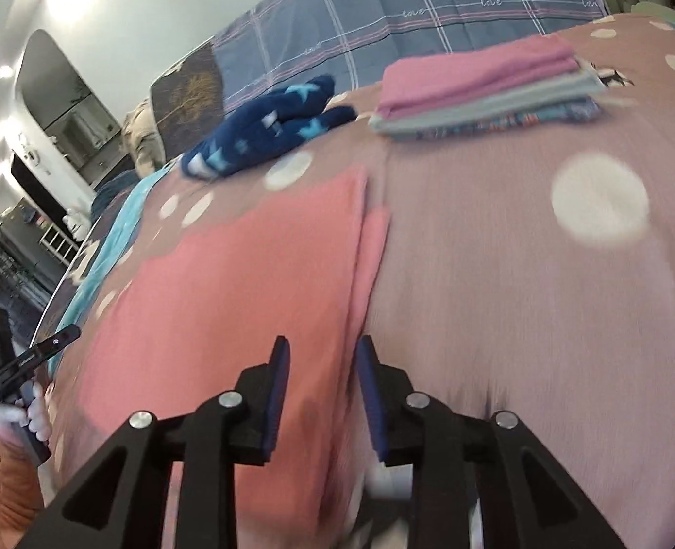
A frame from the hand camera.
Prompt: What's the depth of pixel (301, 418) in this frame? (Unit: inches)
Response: 5.7 inches

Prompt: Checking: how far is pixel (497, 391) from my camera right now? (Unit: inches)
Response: 4.5 inches

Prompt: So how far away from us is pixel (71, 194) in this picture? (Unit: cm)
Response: 214.2 centimetres

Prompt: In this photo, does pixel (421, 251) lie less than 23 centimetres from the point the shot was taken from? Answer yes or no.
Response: yes

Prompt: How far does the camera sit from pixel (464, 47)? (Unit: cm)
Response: 59.5 centimetres

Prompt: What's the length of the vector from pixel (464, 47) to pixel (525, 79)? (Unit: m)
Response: 0.670 metres

